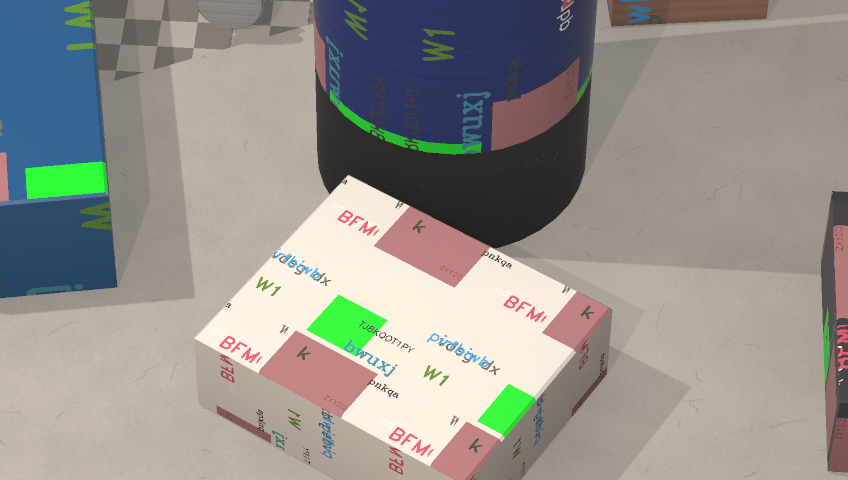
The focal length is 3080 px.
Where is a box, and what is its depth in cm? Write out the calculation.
Pixel: (401, 348)
Opposite edges: (249, 279), (556, 435)
Apparent span = √((556 - 249)² + (435 - 279)²) = 344 px
Actual span ≈ 9.0 cm
Distance from the camera = focal length × actual span / apparent span = 3080 × 9.0 / 344 = 80.6 cm
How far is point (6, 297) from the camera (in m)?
0.833
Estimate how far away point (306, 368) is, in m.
0.782
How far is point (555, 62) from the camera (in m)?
0.805
